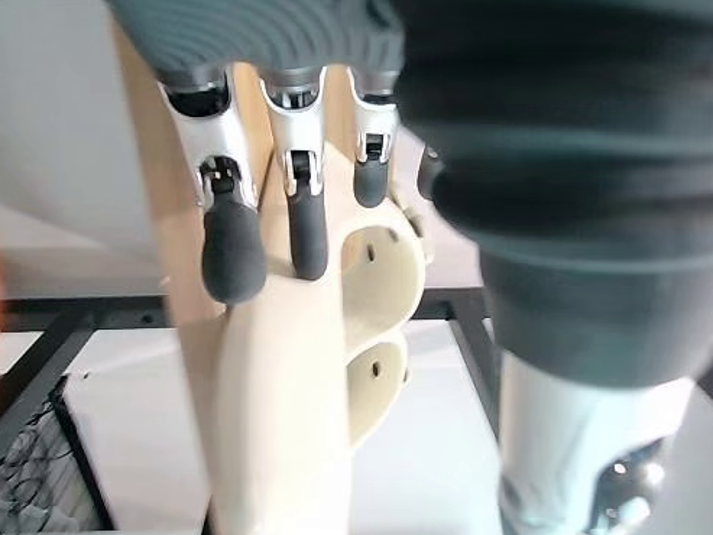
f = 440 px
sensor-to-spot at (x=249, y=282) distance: 4 in
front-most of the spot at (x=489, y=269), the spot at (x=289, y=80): the spot at (x=489, y=269)
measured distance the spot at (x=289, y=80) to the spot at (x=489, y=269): 2 in
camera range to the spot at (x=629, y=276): 2 in
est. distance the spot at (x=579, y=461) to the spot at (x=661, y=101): 2 in
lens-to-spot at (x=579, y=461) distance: 3 in
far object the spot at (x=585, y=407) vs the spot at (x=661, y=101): the spot at (x=585, y=407)
